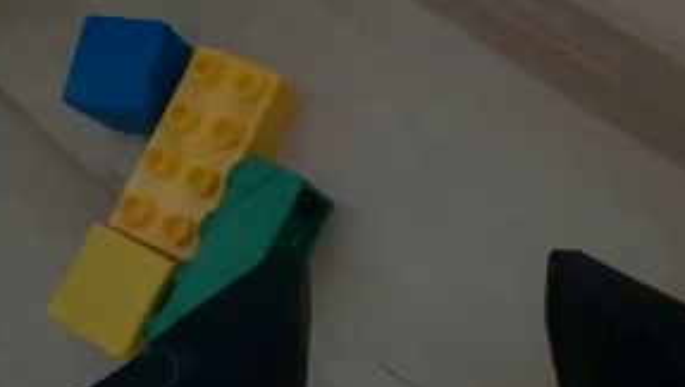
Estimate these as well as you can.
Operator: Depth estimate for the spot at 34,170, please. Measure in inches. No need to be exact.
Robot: Estimated at 11 inches.
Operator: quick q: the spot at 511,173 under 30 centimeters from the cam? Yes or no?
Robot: Yes
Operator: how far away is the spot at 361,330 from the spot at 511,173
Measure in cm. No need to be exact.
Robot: Estimated: 7 centimeters.
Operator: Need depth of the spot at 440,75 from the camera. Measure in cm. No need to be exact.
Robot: About 25 centimeters.
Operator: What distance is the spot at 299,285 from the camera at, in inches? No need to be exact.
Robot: 4 inches from the camera.
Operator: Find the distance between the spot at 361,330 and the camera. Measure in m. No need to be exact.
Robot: Around 0.23 meters.
